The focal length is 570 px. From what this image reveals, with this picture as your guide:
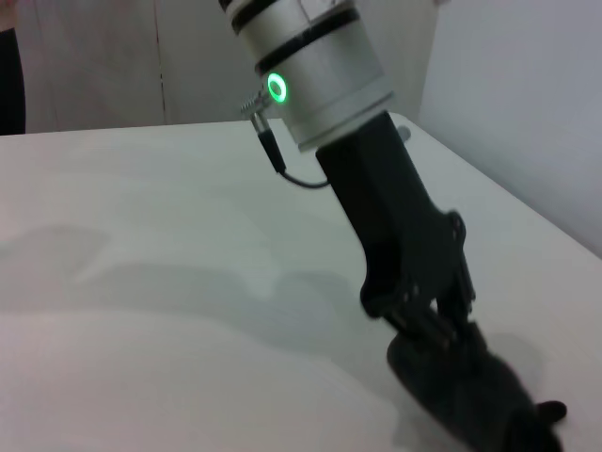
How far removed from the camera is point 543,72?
62.9 cm

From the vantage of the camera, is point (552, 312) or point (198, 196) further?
point (198, 196)

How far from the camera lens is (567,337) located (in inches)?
17.36

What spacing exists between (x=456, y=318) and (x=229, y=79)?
5.525 feet

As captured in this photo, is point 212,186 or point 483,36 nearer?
point 212,186

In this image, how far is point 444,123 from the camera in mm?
810

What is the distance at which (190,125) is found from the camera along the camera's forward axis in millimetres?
746

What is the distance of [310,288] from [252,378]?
110 millimetres

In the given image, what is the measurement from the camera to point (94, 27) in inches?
66.53

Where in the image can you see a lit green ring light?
(276, 87)

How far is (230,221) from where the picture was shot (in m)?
0.549

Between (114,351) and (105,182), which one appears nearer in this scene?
(114,351)

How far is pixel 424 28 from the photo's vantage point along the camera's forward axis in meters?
1.073

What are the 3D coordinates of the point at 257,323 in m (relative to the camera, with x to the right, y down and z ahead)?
(-0.037, 0.071, 0.425)

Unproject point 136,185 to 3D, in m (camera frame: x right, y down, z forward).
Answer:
(-0.178, -0.045, 0.599)

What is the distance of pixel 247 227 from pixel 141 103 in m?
1.428

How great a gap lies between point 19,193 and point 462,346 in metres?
0.456

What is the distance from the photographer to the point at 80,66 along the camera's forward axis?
1.746 m
